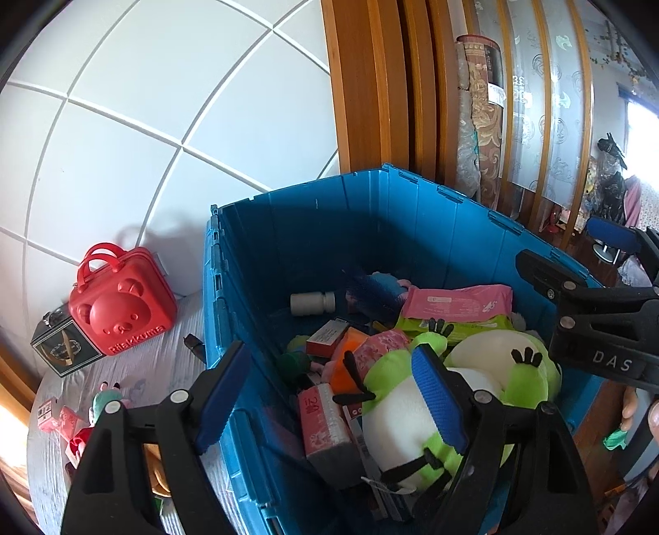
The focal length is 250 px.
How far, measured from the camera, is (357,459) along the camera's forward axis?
0.685ft

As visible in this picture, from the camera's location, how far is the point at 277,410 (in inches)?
8.37

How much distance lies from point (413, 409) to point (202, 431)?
131 mm

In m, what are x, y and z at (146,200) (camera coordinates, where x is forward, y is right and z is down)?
(0.528, -0.487, -0.209)

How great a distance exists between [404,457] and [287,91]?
2.598ft

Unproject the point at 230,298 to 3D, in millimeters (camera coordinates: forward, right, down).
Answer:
(248, -101, 21)

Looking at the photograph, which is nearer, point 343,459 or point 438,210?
point 343,459

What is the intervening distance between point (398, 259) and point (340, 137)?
39.0cm

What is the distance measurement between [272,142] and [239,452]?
720 mm

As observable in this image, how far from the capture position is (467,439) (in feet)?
0.19

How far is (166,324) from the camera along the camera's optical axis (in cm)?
57.3

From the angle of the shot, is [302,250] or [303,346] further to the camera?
[302,250]

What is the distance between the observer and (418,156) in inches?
29.11

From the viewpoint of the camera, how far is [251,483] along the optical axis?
0.10 m

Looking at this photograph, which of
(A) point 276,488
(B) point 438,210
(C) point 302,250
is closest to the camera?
(A) point 276,488

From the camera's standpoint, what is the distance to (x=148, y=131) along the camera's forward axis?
1.438 ft

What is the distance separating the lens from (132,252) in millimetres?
502

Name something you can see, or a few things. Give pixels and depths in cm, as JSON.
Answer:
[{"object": "deep blue plastic crate", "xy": [370, 214], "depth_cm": 59.5}, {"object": "green-and-white frog plush toy", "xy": [416, 407], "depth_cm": 14.5}]
